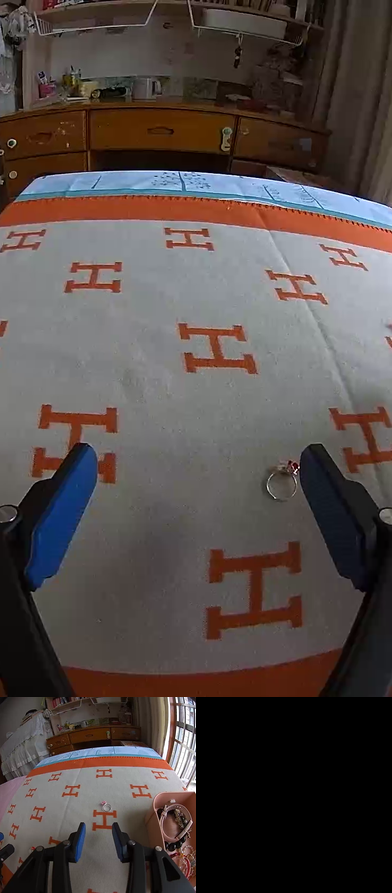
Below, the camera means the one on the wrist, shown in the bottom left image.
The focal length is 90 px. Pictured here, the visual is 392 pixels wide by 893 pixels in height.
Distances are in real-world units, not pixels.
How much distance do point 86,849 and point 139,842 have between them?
0.295ft

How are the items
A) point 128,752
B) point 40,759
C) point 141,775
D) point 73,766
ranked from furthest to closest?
1. point 40,759
2. point 128,752
3. point 73,766
4. point 141,775

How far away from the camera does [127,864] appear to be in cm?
10.7

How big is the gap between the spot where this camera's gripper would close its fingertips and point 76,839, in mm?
51

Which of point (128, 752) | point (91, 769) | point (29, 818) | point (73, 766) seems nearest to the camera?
point (29, 818)

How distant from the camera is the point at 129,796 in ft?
0.644

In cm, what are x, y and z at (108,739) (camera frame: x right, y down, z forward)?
(12.0, -64.5, 92.0)

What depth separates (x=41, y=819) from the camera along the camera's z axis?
18.6cm

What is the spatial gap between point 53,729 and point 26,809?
1433 mm

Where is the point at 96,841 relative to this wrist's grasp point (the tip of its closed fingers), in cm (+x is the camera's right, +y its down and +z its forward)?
(-0.5, 3.3, 1.4)

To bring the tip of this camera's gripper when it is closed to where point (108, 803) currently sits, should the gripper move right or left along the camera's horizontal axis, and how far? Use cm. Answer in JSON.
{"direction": "right", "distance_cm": 2.0}

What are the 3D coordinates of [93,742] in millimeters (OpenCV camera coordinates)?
(-62, -665, 1032)

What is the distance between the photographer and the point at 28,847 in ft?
0.445

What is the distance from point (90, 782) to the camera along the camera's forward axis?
24.4cm

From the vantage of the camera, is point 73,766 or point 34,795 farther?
point 73,766

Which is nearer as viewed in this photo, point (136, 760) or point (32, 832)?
point (32, 832)

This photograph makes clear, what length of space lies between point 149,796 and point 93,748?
375mm

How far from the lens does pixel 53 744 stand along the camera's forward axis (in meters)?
0.991

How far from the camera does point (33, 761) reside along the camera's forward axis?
108.2cm

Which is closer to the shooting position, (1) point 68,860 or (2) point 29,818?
(1) point 68,860

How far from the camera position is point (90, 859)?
12.0 centimetres

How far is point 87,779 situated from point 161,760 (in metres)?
0.309

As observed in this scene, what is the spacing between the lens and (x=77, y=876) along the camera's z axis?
10.1cm

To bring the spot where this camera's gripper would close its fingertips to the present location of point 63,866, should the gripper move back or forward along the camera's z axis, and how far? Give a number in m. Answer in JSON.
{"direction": "back", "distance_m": 0.081}

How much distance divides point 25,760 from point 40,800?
1.397 metres

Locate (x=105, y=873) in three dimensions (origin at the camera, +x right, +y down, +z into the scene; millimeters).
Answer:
(11, 118, 101)

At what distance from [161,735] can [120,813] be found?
0.655 metres
